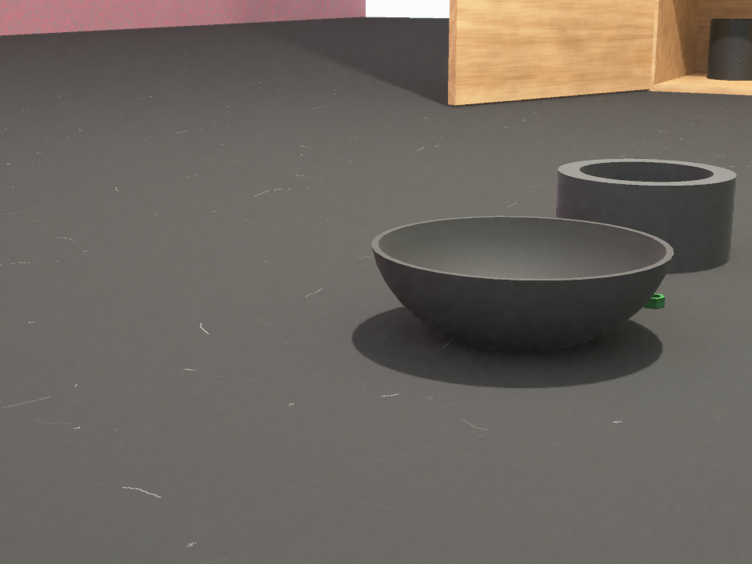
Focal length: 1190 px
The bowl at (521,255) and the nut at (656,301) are 6.9 cm apart.
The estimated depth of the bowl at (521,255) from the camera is 58.6 cm.
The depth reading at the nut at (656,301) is 57.7 cm.
